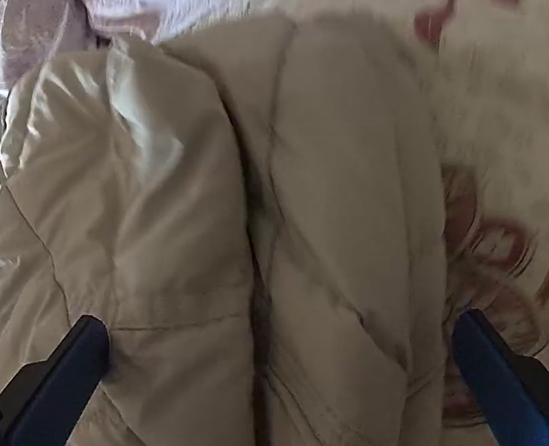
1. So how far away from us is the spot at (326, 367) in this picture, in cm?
Roughly 8.7cm.
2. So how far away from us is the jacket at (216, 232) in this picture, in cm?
Roughly 10.4cm.
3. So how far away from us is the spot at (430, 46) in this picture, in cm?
Roughly 16.5cm.
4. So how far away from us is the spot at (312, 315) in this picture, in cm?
Roughly 9.3cm.
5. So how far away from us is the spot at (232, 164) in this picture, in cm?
Roughly 11.1cm.
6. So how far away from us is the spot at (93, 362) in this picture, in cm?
Roughly 9.6cm.
